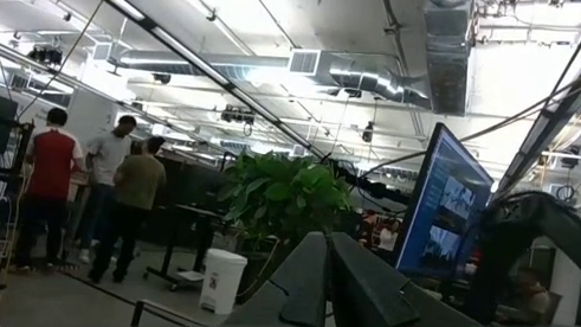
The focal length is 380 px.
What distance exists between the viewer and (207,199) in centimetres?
540.3

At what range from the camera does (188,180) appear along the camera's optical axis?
5355 mm

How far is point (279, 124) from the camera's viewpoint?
561.3 centimetres

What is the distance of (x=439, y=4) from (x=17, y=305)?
157.11 inches

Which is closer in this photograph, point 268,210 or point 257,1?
point 268,210

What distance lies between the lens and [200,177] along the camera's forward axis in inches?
212.11

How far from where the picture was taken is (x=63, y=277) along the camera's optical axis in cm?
394.9

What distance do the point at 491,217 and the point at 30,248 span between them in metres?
4.491

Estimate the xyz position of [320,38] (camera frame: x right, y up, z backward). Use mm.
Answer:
(315, 1327, -4149)

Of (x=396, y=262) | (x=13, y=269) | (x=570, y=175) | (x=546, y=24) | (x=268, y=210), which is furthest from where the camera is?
(x=570, y=175)

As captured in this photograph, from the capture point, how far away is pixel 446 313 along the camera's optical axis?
6.1 cm

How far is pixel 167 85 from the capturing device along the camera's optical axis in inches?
225.43

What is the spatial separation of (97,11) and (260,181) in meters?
4.861

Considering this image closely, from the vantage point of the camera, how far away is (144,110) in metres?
5.809

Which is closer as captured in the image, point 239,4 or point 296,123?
point 239,4

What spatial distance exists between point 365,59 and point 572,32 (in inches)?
74.78

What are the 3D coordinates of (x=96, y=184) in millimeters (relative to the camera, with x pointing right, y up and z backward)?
(-2216, -239, -4366)

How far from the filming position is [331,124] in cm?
553.8

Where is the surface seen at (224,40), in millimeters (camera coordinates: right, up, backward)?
(-786, 1447, -4615)

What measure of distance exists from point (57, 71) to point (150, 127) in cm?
141.0

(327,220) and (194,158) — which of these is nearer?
(327,220)

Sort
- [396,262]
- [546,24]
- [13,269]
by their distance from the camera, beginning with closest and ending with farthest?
[396,262] → [546,24] → [13,269]

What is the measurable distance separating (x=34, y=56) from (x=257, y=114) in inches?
121.54
